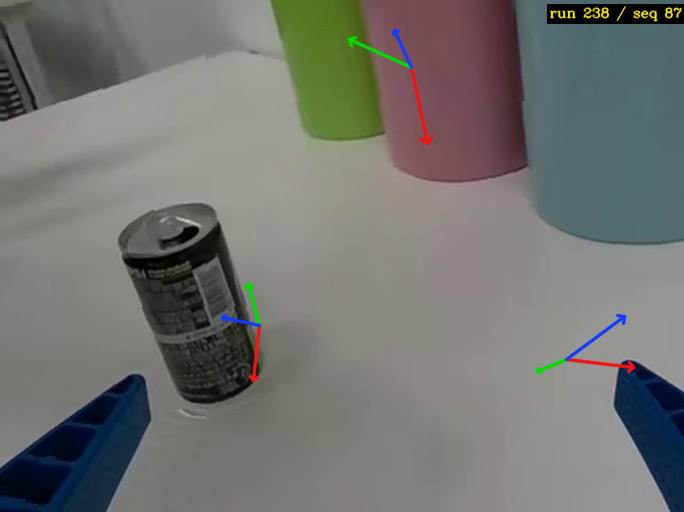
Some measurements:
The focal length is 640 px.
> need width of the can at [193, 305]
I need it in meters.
0.050
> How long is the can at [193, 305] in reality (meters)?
0.112
